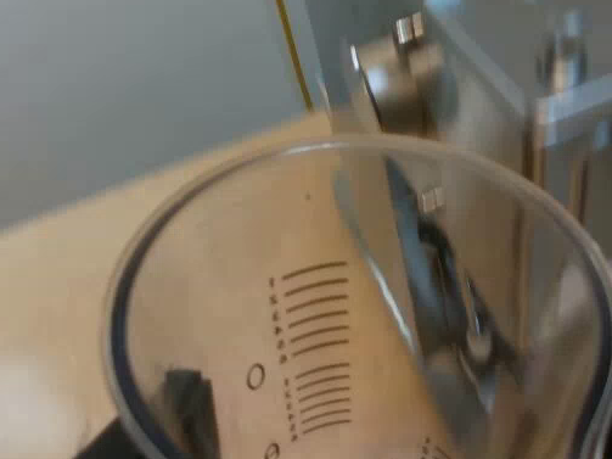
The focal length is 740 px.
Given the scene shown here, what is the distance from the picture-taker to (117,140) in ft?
3.77

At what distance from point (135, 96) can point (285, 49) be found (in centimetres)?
23.2

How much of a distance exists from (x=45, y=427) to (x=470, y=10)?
0.45m

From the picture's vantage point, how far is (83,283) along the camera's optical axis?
593 mm

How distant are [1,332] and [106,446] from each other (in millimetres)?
533

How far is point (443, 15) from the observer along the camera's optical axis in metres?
0.17

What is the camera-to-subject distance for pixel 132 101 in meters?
1.11

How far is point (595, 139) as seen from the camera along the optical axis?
0.15 meters

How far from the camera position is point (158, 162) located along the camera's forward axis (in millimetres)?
1198

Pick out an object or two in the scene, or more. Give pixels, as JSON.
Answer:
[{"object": "measuring glass", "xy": [344, 348]}]

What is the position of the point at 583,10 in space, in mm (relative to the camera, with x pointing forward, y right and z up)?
(155, 58, 45)

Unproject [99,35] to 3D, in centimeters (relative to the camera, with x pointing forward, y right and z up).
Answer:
(102.9, -28.0, 26.2)

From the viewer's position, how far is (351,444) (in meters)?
0.14

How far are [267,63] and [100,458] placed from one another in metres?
1.08

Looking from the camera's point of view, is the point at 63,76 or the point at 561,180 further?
the point at 63,76

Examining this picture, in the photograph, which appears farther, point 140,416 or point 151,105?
point 151,105

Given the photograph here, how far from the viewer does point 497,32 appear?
164 millimetres

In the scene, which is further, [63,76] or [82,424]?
[63,76]
